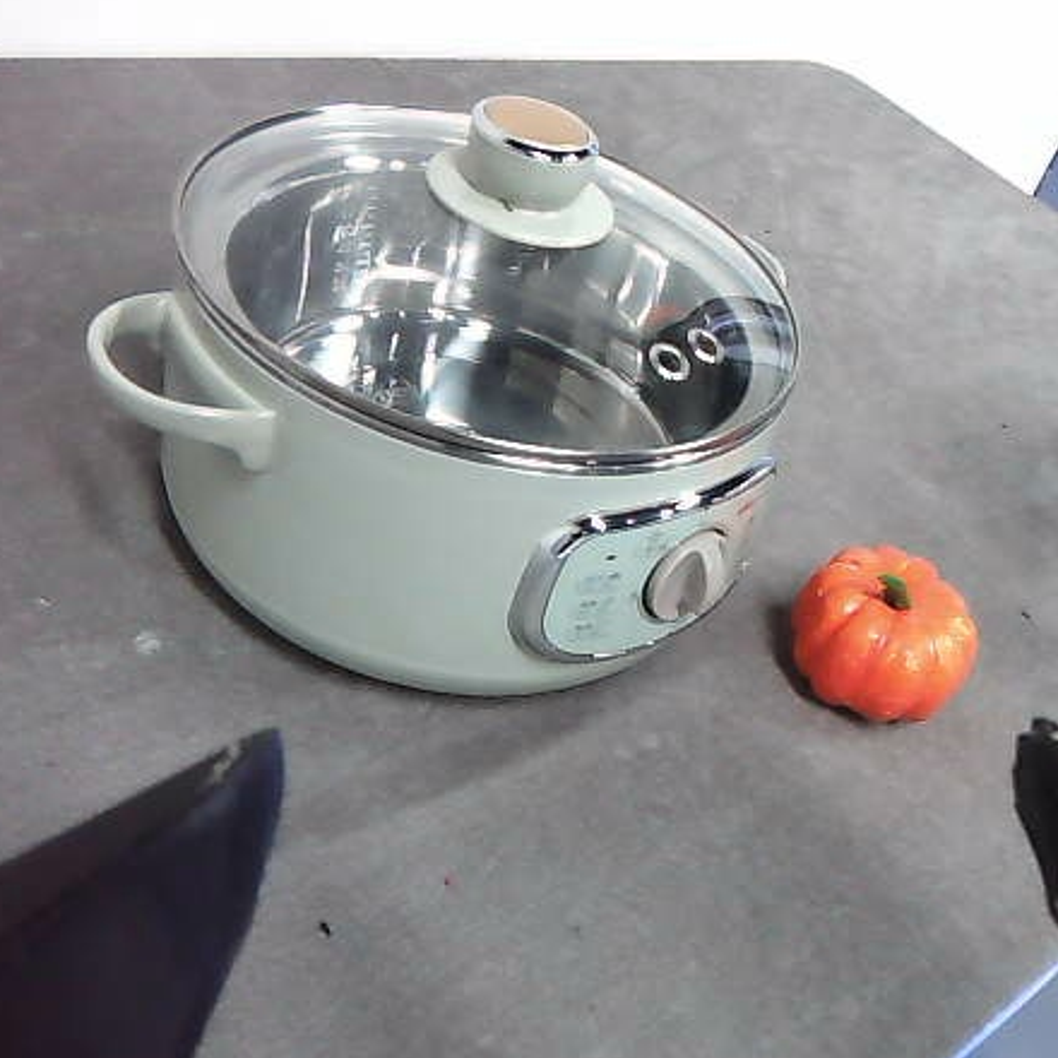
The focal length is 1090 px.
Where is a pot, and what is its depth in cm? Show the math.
Position in the image: (385, 527)
Endpoints: (175, 195), (729, 590)
Apparent size = √((729 - 175)² + (590 - 195)²) = 680 px
Real size ≈ 24.5 cm
Distance from the camera = focal length × real size / apparent size = 1090 × 24.5 / 680 = 39.3 cm
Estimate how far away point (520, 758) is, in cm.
43.0
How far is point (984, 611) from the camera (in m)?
0.578
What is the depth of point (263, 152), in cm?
43.2
